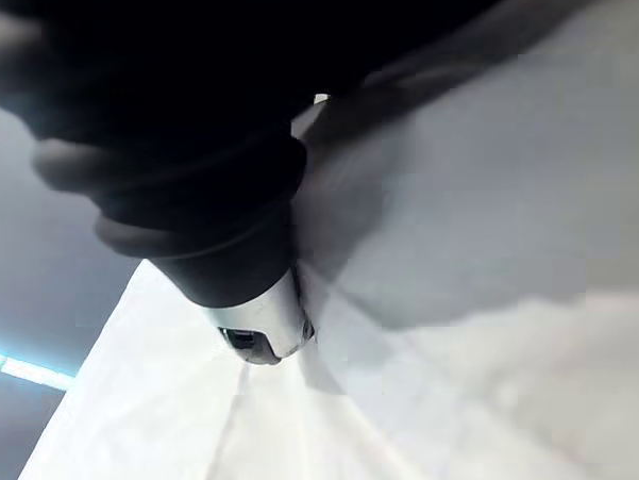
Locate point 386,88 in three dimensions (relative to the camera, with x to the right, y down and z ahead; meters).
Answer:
(0.018, -0.042, 0.092)

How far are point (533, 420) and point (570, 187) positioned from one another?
4.3cm

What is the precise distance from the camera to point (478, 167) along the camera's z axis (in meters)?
0.07

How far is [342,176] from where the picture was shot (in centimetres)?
9.2

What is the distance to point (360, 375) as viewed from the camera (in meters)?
0.07

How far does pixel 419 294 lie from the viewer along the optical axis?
7.1cm

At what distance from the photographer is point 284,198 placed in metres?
0.06

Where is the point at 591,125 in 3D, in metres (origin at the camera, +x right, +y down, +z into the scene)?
(0.051, -0.022, 0.064)

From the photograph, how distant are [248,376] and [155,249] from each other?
0.229 ft

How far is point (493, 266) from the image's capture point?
65mm

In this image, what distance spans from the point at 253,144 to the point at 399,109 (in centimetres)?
5.1

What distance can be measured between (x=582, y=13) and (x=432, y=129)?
0.122 ft

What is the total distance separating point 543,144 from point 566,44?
2.4cm

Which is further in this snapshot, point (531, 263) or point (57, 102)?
point (531, 263)

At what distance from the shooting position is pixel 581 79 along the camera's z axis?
0.220 feet

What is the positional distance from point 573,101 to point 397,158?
3.6cm

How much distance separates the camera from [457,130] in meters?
0.08

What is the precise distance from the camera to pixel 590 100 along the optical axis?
0.213 ft

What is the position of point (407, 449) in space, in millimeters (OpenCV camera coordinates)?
(18, 43, 65)

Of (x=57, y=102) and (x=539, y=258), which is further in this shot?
(x=539, y=258)
